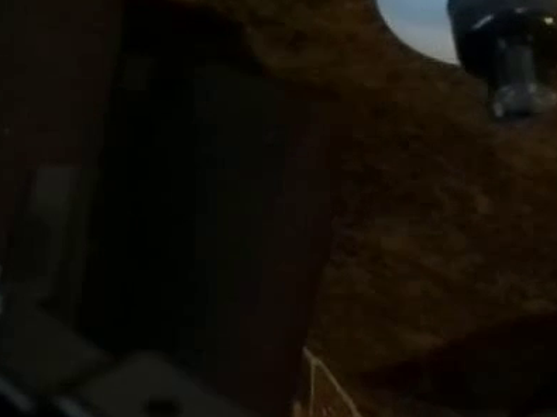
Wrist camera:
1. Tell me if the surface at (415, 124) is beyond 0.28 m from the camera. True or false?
true
